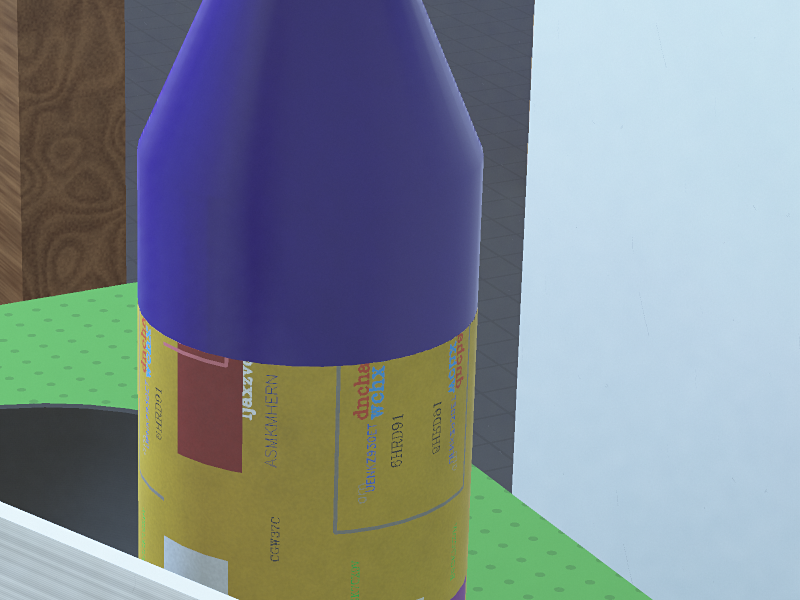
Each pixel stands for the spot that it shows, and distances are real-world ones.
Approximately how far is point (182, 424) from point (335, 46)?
0.299 feet

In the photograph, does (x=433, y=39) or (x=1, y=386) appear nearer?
(x=433, y=39)

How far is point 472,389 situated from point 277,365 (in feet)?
0.18

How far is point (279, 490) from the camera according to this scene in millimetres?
638

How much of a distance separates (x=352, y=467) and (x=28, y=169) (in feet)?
4.50

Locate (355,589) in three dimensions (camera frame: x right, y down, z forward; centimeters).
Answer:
(-1.0, 6.4, 64.8)

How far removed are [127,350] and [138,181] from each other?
37.9cm

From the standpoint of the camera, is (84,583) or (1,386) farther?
(1,386)

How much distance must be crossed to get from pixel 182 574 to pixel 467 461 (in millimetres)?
69

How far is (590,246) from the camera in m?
1.13

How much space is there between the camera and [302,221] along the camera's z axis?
0.61 metres

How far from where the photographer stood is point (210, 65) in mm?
623

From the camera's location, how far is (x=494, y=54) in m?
4.28

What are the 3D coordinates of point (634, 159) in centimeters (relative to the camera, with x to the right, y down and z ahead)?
(8.7, -5.2, 109.4)

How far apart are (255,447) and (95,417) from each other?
0.24 metres

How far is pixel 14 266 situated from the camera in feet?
6.62

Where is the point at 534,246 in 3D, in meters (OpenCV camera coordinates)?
(0.053, -0.021, 1.168)

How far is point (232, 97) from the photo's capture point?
618 mm

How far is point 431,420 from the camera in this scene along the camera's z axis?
2.114ft

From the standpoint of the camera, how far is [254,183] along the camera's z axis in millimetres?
615
